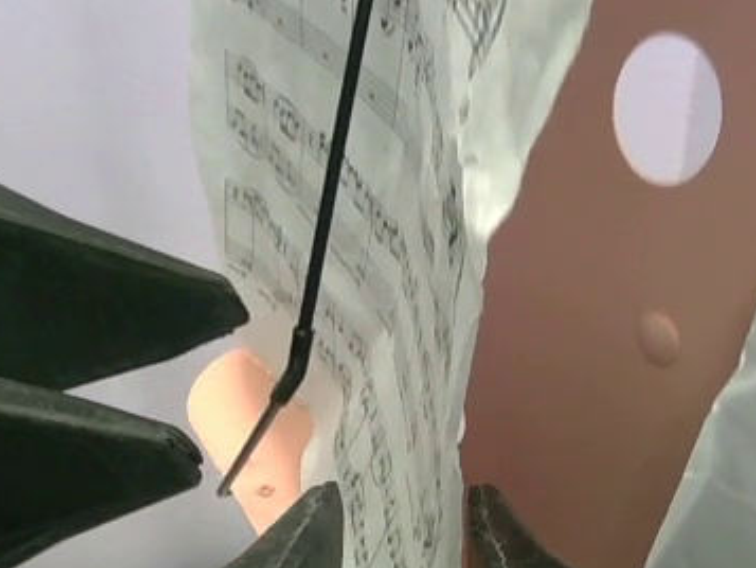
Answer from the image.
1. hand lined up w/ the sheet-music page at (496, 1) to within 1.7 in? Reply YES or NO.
NO
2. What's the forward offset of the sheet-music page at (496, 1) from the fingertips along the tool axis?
About 1.2 in along the axis.
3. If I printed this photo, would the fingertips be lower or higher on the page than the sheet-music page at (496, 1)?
The fingertips are lower in the photo.
